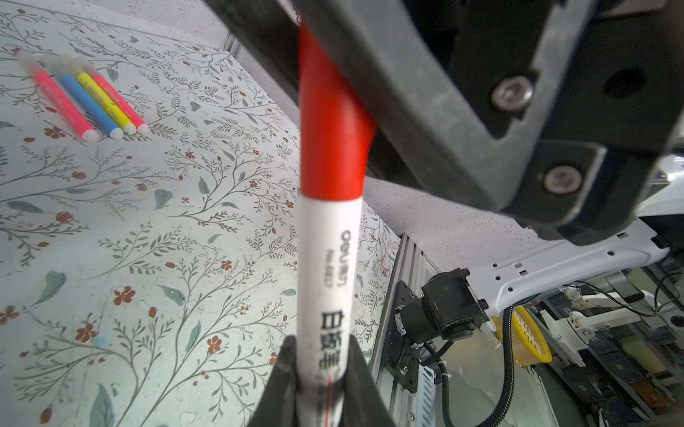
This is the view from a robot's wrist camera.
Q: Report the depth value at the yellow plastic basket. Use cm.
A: 65 cm
